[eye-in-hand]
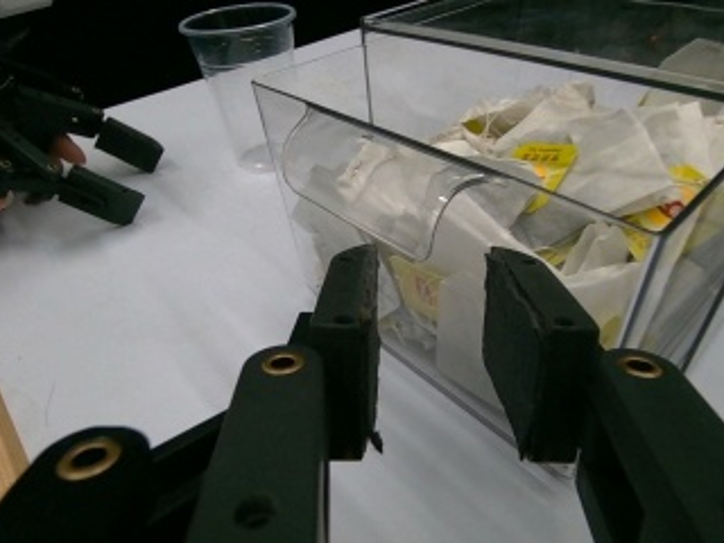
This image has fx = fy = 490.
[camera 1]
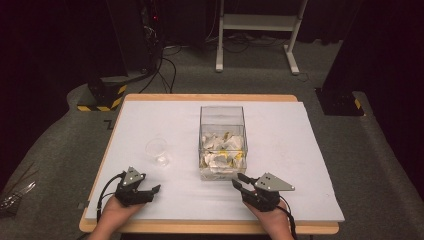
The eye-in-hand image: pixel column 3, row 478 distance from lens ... 18.6 centimetres
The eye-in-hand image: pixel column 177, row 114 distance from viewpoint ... 45.0 centimetres
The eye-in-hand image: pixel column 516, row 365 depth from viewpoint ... 8.1 centimetres
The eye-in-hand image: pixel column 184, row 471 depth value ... 6.6 centimetres
